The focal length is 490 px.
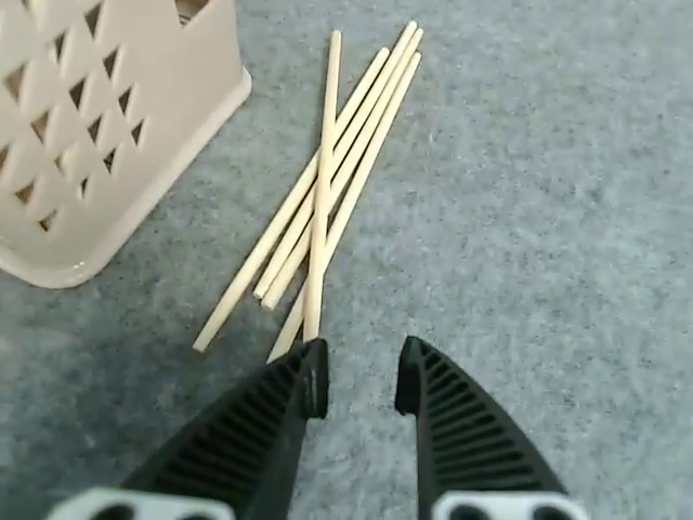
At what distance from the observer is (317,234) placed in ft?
0.652

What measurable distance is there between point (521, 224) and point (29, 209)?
18.8cm

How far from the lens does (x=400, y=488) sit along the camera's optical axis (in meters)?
0.161

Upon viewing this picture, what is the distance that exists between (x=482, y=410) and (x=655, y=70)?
28.1 centimetres

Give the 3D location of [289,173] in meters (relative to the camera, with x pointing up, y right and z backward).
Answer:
(0.040, -0.032, -0.222)

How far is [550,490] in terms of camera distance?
0.255 ft

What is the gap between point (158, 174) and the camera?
0.206 meters

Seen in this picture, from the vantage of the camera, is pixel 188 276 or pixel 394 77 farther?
pixel 394 77

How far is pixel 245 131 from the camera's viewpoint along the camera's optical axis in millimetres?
233

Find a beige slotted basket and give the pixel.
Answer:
(97,141)

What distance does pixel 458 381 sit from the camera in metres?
0.109

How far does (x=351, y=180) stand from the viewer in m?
0.225

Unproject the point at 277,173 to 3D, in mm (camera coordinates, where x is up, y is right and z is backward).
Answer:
(39, -37, -222)

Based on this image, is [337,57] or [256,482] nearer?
[256,482]

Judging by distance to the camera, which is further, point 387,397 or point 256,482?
point 387,397

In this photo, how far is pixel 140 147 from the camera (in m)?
0.188

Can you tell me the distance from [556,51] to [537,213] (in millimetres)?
124

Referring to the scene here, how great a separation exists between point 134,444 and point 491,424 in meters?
0.121
